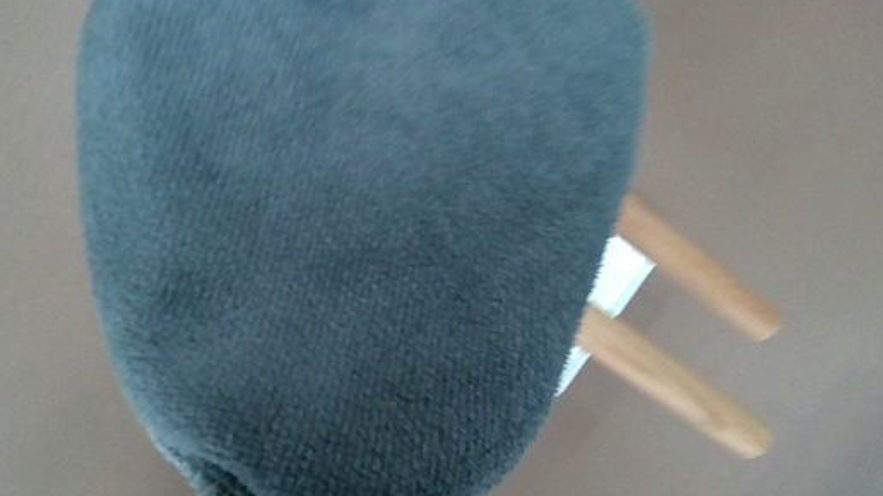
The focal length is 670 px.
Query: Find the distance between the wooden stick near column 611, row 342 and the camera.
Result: Close to 20.0 centimetres.
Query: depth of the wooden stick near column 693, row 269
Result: The depth is 23.3 centimetres.
